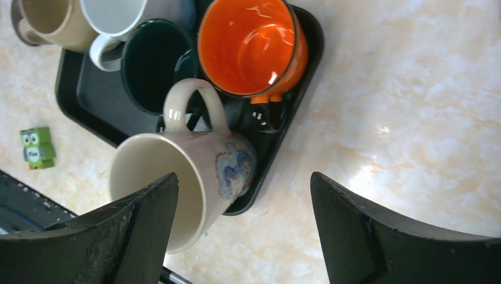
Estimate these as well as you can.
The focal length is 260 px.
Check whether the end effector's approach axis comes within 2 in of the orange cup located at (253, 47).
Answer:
yes
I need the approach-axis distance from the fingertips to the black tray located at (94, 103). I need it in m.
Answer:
Moving straight along its axis, the tool tip reaches the level of the black tray located at (94, 103) after 0.215 m.
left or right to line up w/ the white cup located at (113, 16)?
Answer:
The side of the gripper that the white cup located at (113, 16) is on is the left.
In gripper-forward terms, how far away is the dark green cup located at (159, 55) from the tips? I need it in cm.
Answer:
The forward distance from the fingertips along the gripper's pointing direction to the dark green cup located at (159, 55) is 17.2 cm.
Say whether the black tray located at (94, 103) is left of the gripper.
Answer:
yes
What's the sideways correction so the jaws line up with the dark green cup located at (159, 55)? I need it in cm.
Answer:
Measured left/right from the fingertips, the dark green cup located at (159, 55) sits 9.5 cm left.
